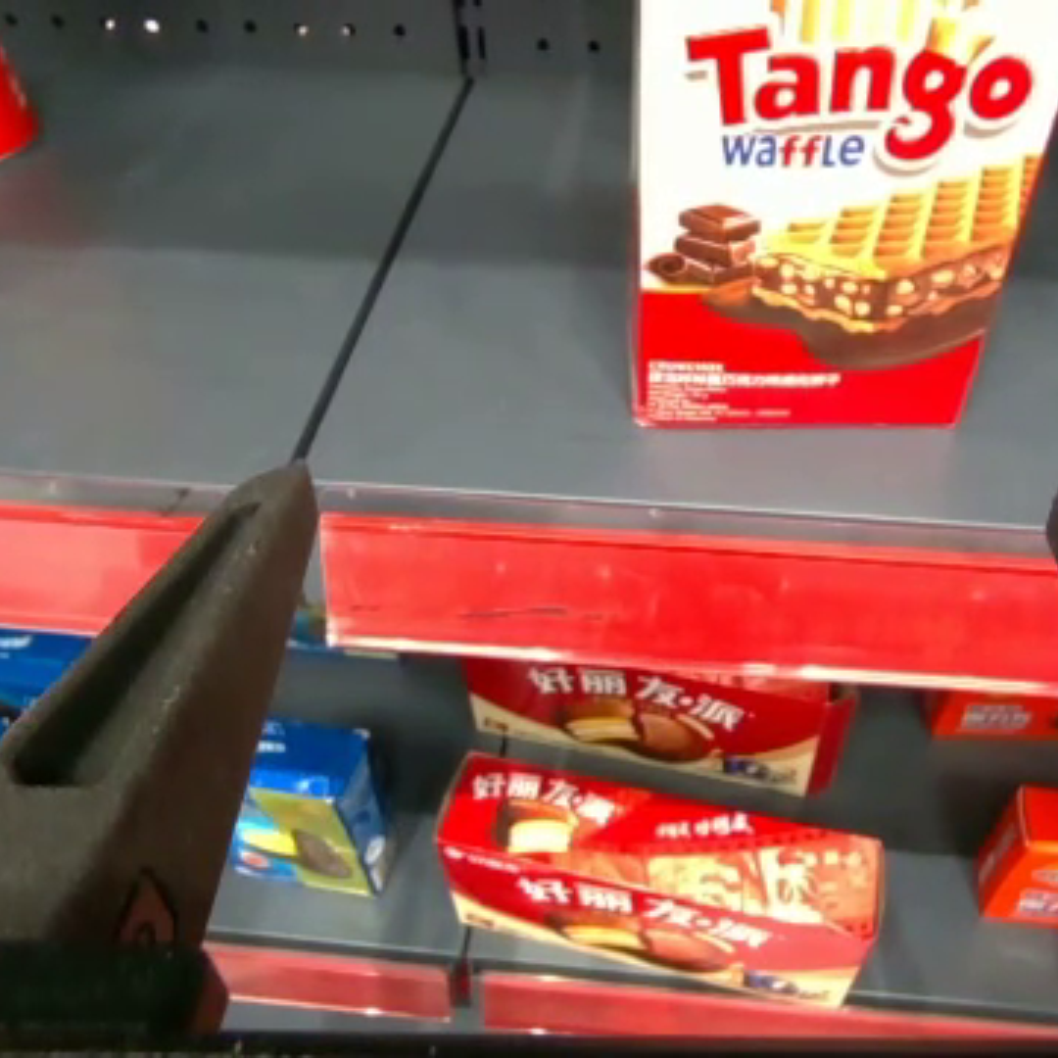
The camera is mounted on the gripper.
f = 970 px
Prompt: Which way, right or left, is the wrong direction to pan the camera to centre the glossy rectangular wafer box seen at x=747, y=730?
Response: left

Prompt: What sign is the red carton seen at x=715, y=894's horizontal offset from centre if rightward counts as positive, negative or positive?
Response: positive

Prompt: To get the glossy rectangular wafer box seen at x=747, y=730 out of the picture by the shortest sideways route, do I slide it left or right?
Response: right

